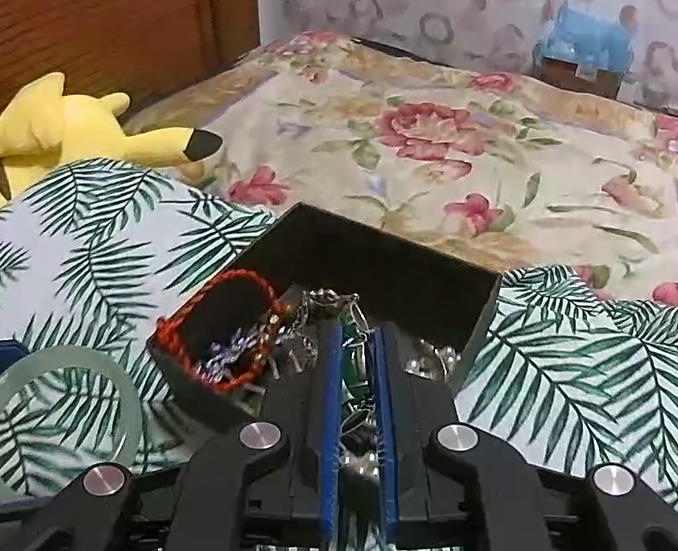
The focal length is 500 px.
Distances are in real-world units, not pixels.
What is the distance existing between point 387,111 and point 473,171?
314 millimetres

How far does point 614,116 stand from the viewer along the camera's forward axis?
109.6cm

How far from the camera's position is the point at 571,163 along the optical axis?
95.7 cm

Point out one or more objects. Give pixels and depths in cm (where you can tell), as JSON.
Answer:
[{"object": "red cord bracelet", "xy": [231, 288]}, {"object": "yellow plush toy", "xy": [35, 142], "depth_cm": 61.6}, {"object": "box", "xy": [426, 272], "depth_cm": 26.8}, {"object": "green pendant", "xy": [357, 366]}]

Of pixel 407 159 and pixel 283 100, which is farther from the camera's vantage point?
pixel 283 100

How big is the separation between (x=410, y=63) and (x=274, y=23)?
122.3 centimetres

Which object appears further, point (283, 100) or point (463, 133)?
point (283, 100)

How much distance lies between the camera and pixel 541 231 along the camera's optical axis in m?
0.799

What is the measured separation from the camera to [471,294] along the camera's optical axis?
0.258 m

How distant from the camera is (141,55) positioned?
1.096 metres

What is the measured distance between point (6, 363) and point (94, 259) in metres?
0.194

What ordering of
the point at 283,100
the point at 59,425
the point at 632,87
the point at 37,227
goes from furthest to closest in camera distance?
the point at 632,87
the point at 283,100
the point at 37,227
the point at 59,425

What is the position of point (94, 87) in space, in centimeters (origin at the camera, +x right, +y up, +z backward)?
(-57.4, 41.7, -100.6)

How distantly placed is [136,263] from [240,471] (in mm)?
305

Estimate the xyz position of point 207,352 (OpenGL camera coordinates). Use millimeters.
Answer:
(-70, -42, -260)

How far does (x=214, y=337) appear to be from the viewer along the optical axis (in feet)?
0.868

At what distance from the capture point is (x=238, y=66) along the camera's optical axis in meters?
1.277

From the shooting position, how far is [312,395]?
0.311ft
